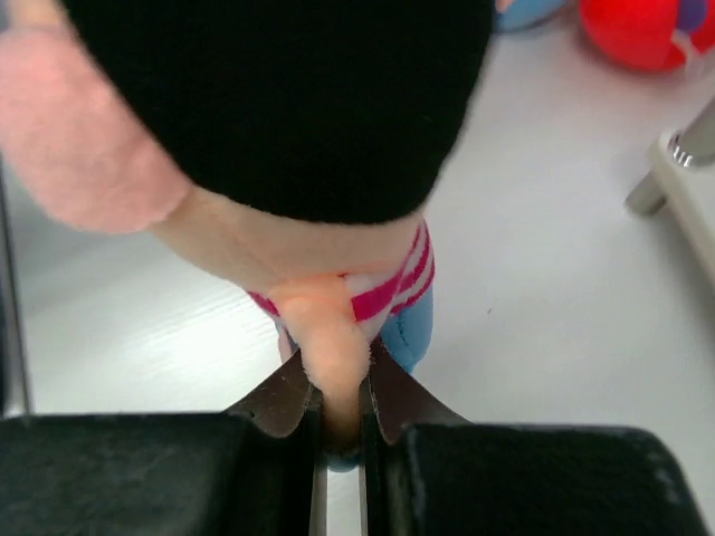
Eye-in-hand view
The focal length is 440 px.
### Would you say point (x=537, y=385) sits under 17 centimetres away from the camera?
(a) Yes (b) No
(b)

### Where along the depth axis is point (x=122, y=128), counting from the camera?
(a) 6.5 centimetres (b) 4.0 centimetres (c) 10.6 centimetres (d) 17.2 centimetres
(a)

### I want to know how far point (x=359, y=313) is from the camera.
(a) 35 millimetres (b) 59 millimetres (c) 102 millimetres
(c)

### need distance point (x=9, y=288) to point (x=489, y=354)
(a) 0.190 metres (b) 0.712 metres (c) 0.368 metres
(c)

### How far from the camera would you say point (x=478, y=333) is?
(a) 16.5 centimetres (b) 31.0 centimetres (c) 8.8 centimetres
(b)

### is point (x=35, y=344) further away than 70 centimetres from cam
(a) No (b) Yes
(a)

